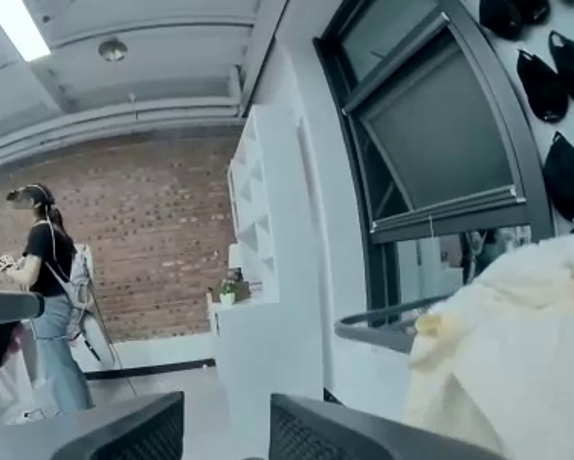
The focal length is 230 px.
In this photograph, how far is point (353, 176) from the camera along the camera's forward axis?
4.917 ft

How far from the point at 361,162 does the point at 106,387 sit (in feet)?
8.993

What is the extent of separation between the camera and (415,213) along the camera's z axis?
114.4cm

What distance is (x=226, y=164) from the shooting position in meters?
2.412

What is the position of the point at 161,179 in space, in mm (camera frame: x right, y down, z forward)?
(-1228, -557, 2125)

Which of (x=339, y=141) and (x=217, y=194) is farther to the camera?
(x=217, y=194)

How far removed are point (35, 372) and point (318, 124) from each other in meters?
3.174

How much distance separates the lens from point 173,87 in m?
2.134

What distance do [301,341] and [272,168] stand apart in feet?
3.227

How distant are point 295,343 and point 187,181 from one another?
1.861 meters

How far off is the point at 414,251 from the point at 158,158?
2402mm

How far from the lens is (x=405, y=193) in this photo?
1535 millimetres

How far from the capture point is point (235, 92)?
83.91 inches

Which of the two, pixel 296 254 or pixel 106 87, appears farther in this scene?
pixel 106 87

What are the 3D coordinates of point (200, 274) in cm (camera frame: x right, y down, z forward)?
(-83.2, 41.7, 210.9)

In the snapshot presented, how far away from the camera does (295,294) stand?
1249mm

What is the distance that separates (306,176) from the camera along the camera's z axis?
4.777 feet

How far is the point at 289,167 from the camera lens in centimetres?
137.2

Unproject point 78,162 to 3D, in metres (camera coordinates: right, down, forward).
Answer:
(-2.077, -0.837, 1.816)

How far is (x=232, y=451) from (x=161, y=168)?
8.112ft

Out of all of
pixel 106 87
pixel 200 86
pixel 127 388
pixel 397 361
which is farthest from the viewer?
pixel 200 86

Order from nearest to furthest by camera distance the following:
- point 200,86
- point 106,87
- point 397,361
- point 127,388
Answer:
point 397,361 < point 127,388 < point 106,87 < point 200,86
